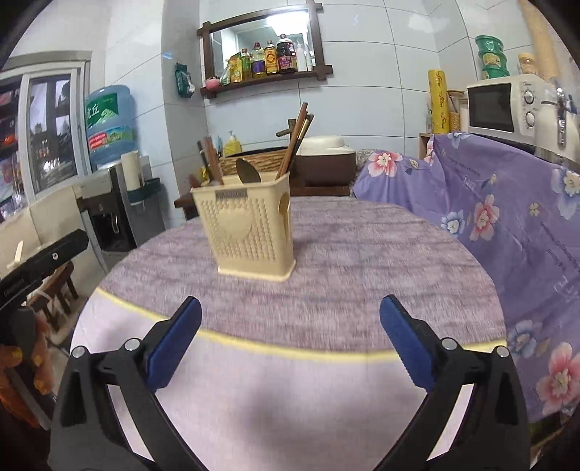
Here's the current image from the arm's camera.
How far from the camera would you say the surface at x=222, y=302 is (inches)?
12.1

Determine whether the surface at x=272, y=362 or the round table at x=363, y=260 is closer to the camera.
surface at x=272, y=362

Need depth of the surface at x=330, y=121 from the camera. Measure in inches.
44.0

Which is closer to the camera if you compare the surface at x=261, y=103 and the surface at x=301, y=389?
surface at x=301, y=389

Measure the surface at x=301, y=389 to the round table at x=363, y=260, straight line. Measure in inches.
9.4

I'd like to know which is nearer the camera: the surface at x=204, y=100 or the surface at x=299, y=56.
surface at x=299, y=56

